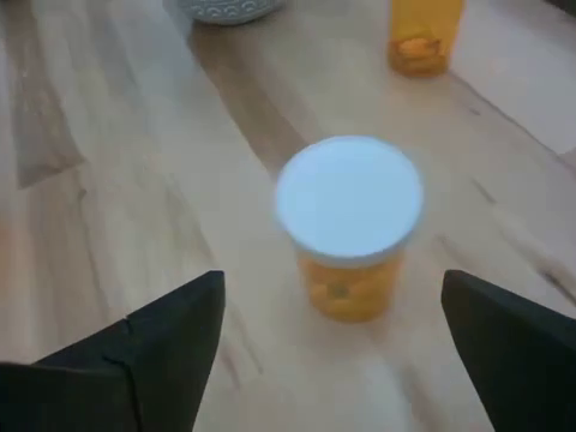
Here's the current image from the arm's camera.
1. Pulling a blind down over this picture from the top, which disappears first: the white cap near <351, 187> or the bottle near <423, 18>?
The bottle.
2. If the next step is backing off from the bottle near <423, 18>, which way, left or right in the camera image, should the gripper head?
Left.
